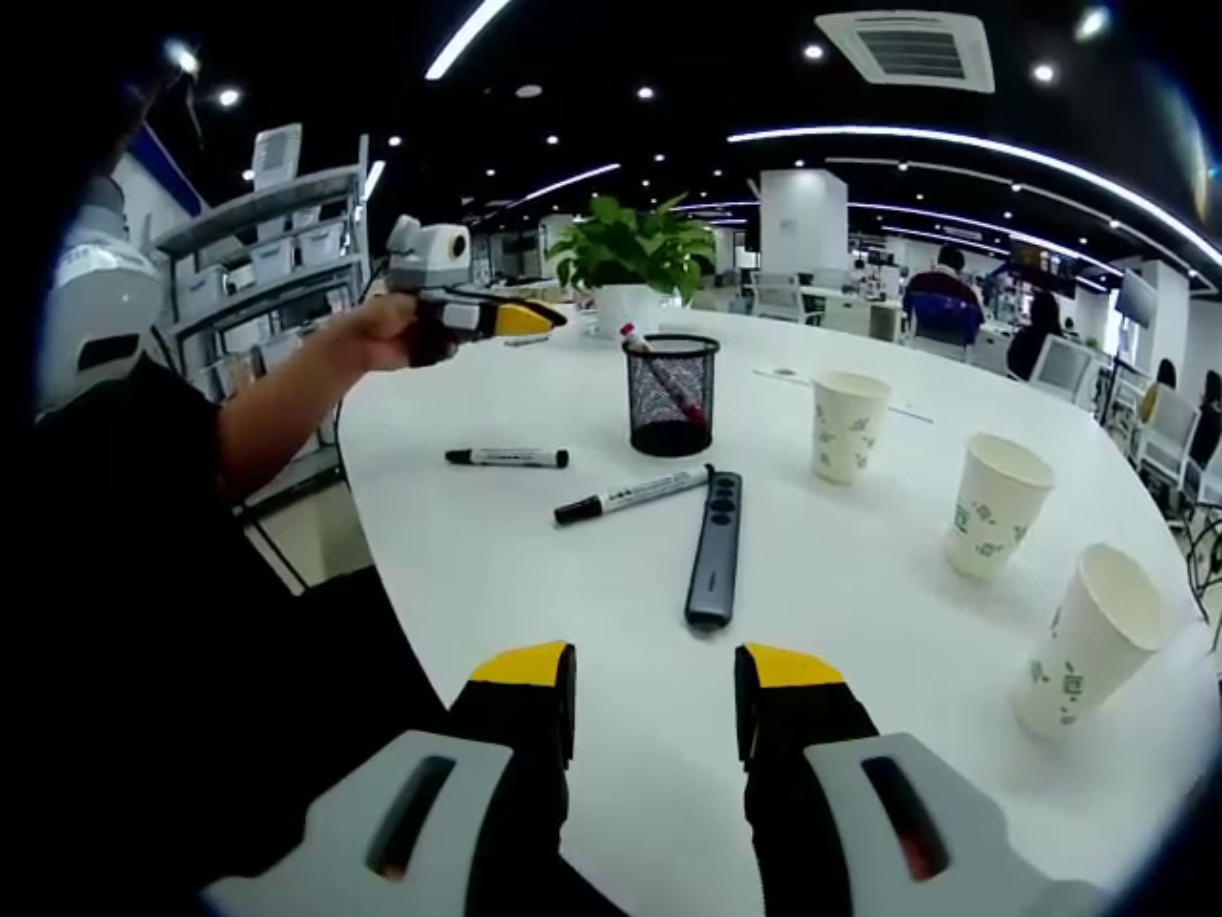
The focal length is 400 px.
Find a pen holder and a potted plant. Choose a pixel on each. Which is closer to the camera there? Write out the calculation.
Pen holder: at (669, 373), depth ≈ 33.6 cm
Potted plant: at (634, 258), depth ≈ 73.9 cm
Compare the depths: 33.6 < 73.9
Closer: pen holder
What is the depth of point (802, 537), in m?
0.26
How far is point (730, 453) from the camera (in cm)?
37.3
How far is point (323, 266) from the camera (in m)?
1.60
